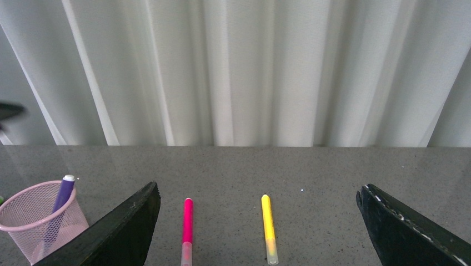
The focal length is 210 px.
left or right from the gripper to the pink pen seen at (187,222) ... left
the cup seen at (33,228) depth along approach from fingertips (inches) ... 3.1
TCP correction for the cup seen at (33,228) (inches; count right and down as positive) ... -9.7, 5.6
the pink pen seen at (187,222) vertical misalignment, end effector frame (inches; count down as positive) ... 9.3
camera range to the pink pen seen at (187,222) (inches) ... 14.2
